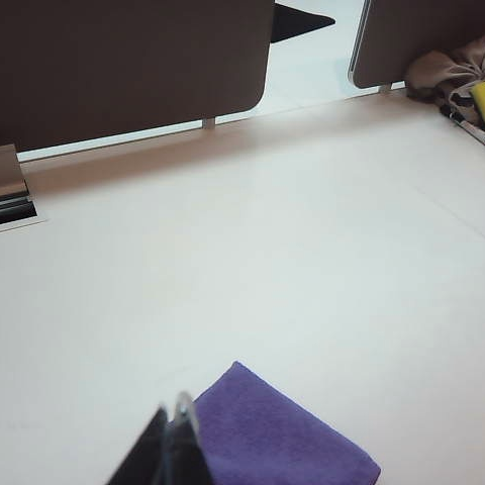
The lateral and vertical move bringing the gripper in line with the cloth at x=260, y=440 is four centimetres to the right and twenty-three centimetres down.
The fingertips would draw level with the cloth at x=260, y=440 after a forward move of eighteen centimetres.
